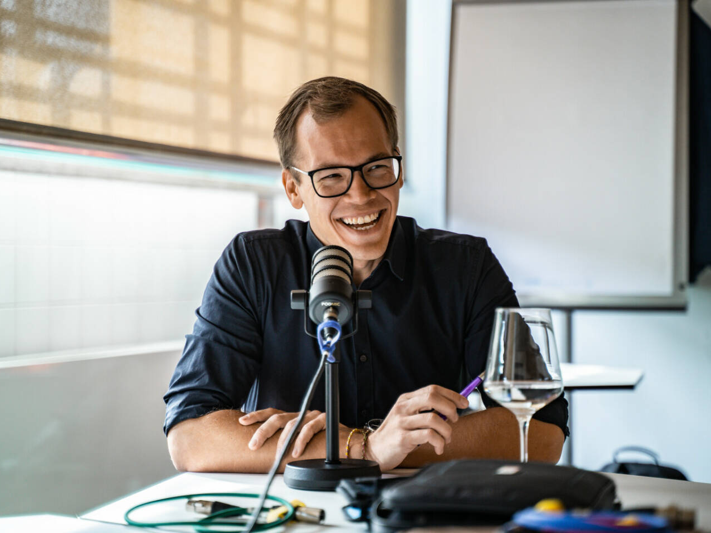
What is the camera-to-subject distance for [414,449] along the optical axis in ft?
4.44

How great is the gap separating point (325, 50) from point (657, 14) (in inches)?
59.3

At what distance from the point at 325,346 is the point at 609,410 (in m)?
3.04

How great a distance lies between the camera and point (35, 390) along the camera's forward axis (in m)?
2.19

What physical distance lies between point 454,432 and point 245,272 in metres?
0.65

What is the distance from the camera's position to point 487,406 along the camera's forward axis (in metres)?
1.58

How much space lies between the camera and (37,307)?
2.36 m

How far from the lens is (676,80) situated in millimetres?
3299

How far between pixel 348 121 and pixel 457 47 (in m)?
2.07

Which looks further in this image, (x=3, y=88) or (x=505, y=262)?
(x=505, y=262)

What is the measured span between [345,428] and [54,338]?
140cm

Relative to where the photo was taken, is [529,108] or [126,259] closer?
[126,259]

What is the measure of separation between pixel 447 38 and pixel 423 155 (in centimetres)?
77

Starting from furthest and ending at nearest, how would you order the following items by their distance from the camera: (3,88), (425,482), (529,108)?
(529,108), (3,88), (425,482)

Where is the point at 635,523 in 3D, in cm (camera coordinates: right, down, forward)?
(23, 22, 62)

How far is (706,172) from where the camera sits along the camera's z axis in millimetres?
3327

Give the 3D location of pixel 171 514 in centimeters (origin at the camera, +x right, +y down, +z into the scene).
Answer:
(-26, 35, 104)

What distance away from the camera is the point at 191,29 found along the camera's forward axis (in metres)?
2.71

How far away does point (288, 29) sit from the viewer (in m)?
3.23

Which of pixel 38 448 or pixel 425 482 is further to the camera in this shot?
pixel 38 448

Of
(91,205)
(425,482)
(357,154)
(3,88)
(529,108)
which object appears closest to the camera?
(425,482)

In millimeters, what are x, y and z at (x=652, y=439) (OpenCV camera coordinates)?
(1479, 860, 3685)

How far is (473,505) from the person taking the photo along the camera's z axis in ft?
2.60
